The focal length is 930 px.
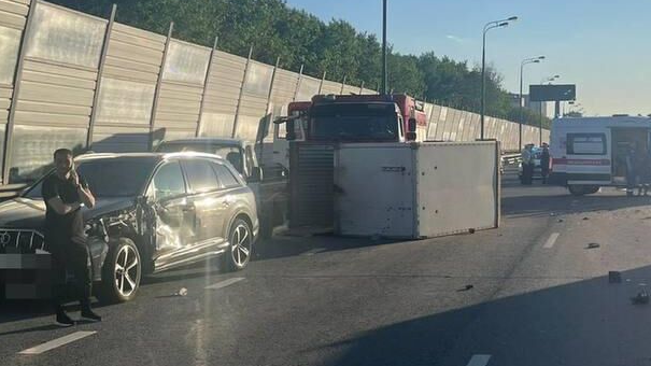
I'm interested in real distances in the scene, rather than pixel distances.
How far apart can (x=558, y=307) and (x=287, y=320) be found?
2.92 meters

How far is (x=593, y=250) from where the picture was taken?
1536 centimetres

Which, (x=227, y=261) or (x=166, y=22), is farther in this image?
(x=166, y=22)

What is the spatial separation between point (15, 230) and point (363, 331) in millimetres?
3876

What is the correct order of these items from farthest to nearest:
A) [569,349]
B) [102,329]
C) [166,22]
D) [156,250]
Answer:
[166,22] > [156,250] > [102,329] > [569,349]

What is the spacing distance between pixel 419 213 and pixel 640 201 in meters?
14.0

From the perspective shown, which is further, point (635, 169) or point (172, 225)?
point (635, 169)

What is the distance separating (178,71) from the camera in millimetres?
24180

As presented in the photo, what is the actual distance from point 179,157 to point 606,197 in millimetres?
22162

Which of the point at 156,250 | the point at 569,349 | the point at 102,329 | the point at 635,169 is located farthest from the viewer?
the point at 635,169

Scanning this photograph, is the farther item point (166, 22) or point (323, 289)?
point (166, 22)

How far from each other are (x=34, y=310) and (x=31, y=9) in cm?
825

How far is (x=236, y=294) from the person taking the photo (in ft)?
38.1

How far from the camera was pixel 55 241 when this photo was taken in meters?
9.56

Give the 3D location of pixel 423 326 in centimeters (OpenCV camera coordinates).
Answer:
(96, 141, 906)

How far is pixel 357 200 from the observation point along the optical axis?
58.2ft

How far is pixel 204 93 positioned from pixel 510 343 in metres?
18.9

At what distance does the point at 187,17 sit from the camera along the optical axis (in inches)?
2607

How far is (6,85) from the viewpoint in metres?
17.1

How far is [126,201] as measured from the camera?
36.4ft

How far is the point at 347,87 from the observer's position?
3704 centimetres

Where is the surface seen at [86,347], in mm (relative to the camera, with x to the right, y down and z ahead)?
(-2106, 1464, 8676)

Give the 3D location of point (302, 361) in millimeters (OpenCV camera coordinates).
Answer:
(-174, 1468, 7778)
